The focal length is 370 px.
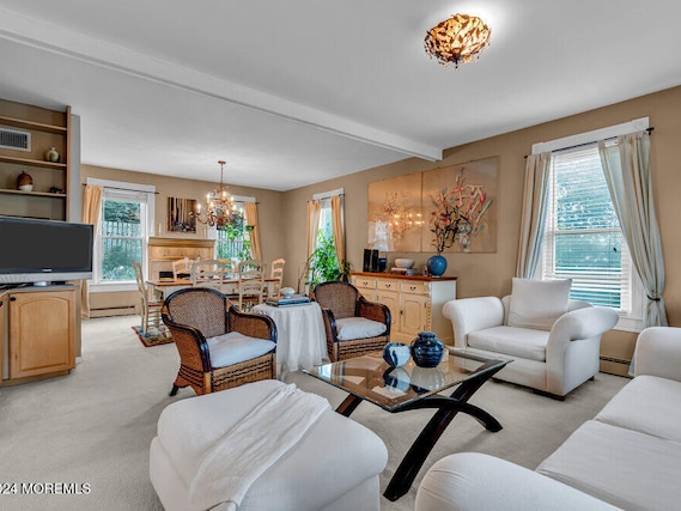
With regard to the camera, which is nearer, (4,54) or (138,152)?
(4,54)

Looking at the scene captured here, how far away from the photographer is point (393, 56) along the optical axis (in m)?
2.84

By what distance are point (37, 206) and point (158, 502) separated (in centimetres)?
348

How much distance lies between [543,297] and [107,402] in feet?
12.5

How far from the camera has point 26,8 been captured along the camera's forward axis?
242 cm

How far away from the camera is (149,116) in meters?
4.18

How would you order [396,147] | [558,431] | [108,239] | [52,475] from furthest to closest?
[108,239] > [396,147] > [558,431] > [52,475]

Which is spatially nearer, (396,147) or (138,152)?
(396,147)

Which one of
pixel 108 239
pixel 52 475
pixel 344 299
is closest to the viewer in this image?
pixel 52 475

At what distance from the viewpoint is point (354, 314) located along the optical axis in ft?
13.0

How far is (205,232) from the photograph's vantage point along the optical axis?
7599mm

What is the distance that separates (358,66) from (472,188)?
95.3 inches

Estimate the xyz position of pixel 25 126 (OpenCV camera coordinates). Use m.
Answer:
(-3.01, -1.24, 3.70)

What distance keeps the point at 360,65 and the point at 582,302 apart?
2.93 meters

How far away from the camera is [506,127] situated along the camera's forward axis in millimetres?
4255

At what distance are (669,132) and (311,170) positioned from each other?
4902mm

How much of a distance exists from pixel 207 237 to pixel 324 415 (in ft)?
21.8

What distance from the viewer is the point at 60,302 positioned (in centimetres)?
342

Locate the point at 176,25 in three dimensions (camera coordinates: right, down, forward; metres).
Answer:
(-1.09, -1.53, 2.53)

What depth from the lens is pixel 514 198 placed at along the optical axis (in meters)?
4.30

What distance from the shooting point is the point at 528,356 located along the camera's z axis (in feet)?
9.79

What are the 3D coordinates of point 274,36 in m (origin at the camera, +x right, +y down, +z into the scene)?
(-0.46, -1.53, 2.62)

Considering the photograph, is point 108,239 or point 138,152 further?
point 108,239
